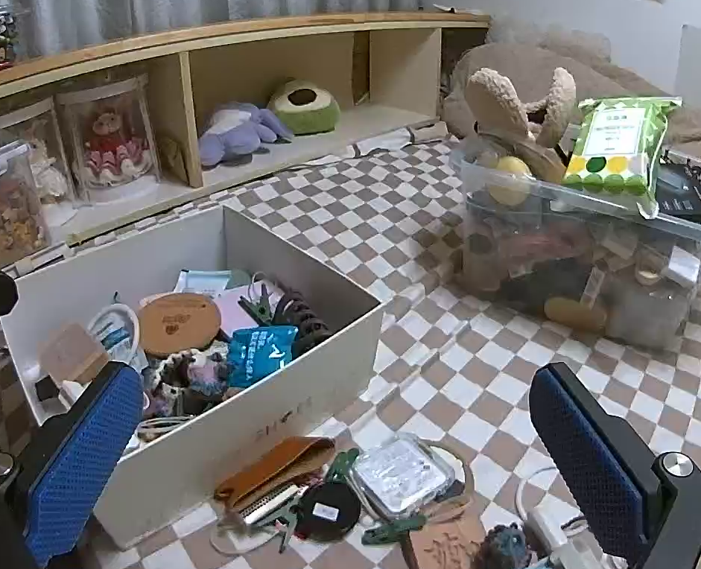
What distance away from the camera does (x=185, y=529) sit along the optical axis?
12.85 inches

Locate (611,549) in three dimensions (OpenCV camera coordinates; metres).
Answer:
(0.052, 0.055, 0.070)

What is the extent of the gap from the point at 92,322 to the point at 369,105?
3.472 feet

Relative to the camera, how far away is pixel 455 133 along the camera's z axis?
3.596 feet

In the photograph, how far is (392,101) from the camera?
4.037ft

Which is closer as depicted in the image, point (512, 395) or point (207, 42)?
point (512, 395)

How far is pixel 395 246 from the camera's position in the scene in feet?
2.350

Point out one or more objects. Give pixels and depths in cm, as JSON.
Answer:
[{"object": "white box", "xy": [261, 437], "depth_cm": 36.5}]

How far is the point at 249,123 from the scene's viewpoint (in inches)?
34.62

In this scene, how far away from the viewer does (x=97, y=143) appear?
28.47 inches

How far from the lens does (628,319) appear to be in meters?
0.517

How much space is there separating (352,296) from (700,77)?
1126 millimetres

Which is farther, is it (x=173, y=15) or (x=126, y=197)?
(x=173, y=15)

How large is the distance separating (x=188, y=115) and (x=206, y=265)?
0.295 metres

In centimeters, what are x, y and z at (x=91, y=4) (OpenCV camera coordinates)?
(-54.2, -56.6, 71.0)

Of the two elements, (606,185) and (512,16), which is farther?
(512,16)

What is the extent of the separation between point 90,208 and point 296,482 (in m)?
0.625

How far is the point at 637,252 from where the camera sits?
0.466 m
